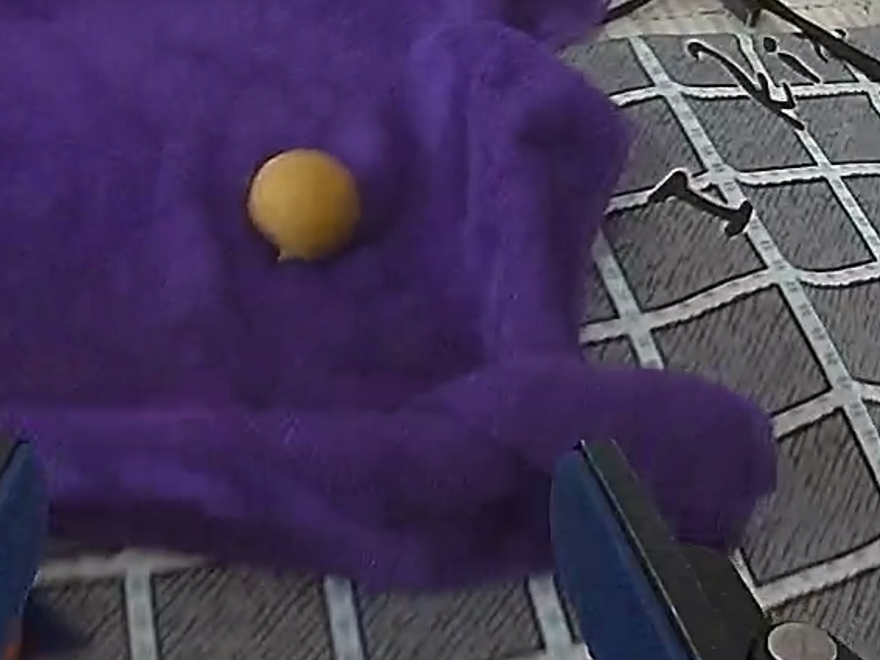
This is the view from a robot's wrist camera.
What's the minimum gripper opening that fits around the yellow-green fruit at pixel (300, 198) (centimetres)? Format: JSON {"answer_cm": 2.8}
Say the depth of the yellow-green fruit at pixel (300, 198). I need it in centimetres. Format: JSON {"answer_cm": 23.7}
